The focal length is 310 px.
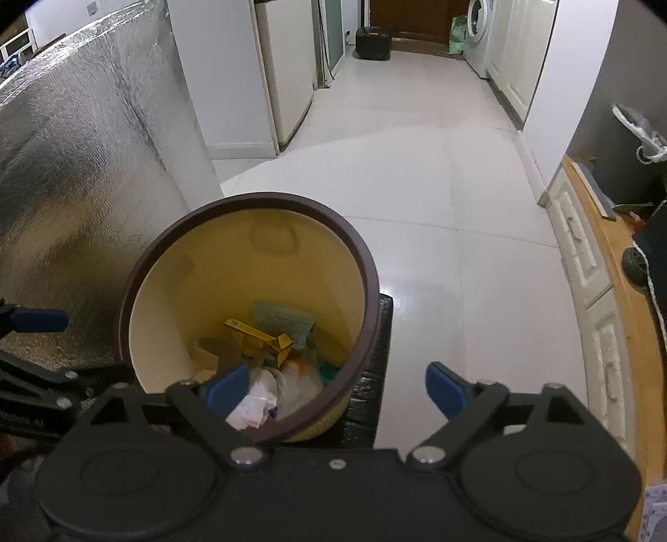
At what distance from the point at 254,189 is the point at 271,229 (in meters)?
0.82

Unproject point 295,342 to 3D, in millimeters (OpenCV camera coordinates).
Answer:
(-65, 77, 442)

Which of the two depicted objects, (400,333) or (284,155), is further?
(284,155)

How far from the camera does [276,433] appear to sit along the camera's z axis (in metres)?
0.19

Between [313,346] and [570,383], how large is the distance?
737mm

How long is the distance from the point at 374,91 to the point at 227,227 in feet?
5.22

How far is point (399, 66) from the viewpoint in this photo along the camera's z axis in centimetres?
174.2

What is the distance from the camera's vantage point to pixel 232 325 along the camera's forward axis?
1.354ft

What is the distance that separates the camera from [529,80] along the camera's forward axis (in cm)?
101.8

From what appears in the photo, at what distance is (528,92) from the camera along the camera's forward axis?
105.7 cm

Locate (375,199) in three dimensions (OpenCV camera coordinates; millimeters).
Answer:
(117, -306, 1019)

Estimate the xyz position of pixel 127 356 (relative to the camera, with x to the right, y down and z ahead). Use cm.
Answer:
(-19.1, 6.0, 22.6)

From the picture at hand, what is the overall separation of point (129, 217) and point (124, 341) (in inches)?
7.49

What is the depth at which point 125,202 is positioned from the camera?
12.46 inches

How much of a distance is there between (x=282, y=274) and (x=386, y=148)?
3.256 feet

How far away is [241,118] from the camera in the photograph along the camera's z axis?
3.303ft

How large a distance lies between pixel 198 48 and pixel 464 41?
224.5cm

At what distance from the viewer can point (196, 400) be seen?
78 millimetres

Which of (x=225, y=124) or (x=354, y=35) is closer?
(x=225, y=124)

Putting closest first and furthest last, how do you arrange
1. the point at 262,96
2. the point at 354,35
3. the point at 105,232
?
1. the point at 105,232
2. the point at 262,96
3. the point at 354,35

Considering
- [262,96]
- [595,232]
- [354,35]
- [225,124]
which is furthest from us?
[354,35]

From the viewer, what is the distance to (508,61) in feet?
3.98

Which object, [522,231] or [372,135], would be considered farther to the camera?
[372,135]
